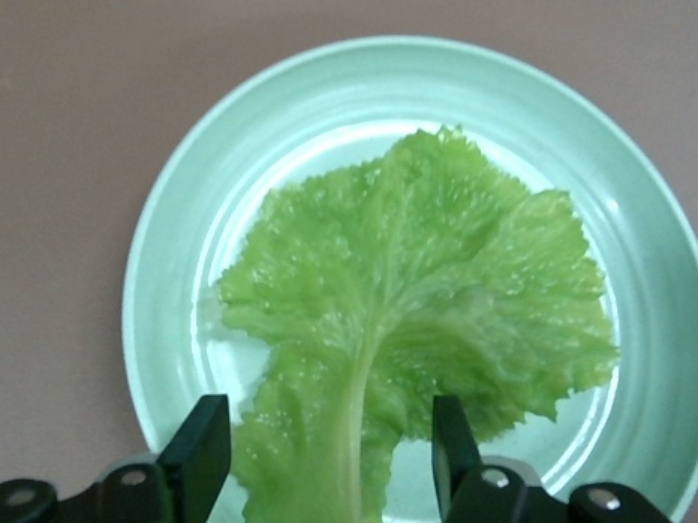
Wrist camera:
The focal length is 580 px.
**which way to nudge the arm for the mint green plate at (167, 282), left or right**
Should be left.

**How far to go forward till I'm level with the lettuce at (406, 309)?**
1.1 in more.

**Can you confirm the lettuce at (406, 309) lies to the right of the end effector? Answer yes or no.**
yes

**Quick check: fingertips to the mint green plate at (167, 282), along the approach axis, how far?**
I'd say 0.8 in.

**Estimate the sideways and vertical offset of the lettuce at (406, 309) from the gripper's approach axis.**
It's 0.9 in right and 1.3 in up in the gripper's frame.

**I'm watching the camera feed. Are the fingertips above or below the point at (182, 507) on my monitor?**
In the photo, the fingertips are above the point at (182, 507).

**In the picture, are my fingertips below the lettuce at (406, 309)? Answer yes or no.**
Yes.

